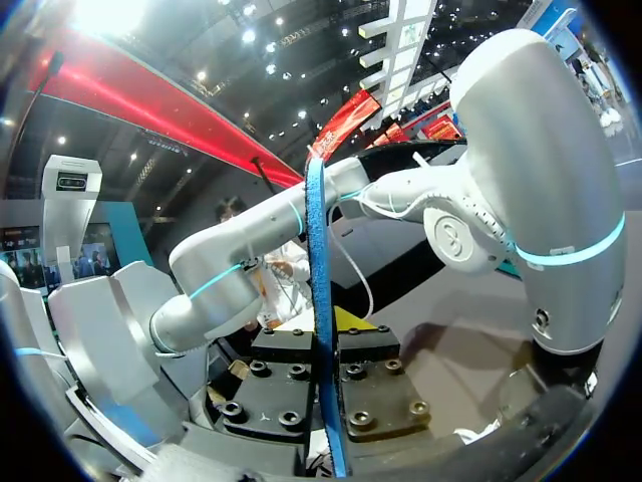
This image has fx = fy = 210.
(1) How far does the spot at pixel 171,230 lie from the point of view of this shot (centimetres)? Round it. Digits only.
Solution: 598
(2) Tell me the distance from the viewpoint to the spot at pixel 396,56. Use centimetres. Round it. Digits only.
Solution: 491
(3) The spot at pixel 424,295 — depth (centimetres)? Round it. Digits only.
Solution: 76
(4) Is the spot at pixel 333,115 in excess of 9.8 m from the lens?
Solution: Nope.
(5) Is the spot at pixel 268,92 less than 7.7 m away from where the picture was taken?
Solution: Yep.
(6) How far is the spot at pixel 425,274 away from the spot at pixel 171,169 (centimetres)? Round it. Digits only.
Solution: 649
